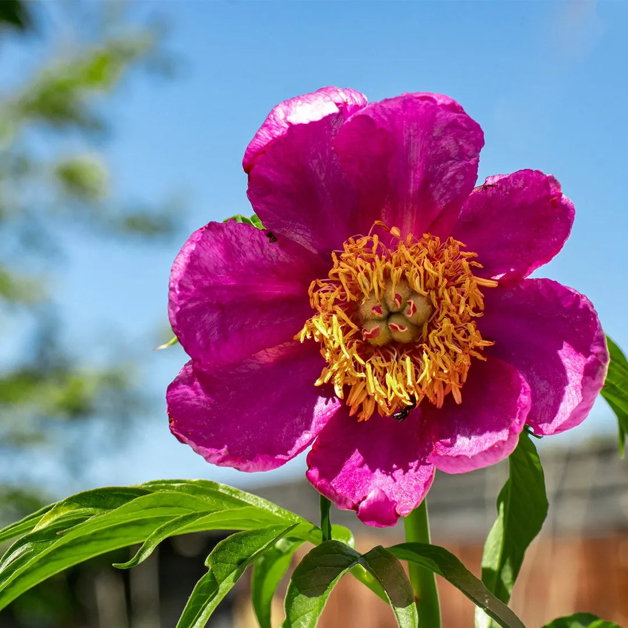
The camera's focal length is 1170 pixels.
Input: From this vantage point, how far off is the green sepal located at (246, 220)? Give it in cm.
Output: about 30.2 cm
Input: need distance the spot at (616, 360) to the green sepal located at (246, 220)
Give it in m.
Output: about 0.100 m
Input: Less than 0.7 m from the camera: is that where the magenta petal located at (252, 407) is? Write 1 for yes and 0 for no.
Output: 1
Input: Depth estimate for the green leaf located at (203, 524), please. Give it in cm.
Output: about 28.0 cm
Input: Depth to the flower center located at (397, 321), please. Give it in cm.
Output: about 30.7 cm
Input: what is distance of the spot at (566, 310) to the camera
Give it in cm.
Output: about 28.1 cm
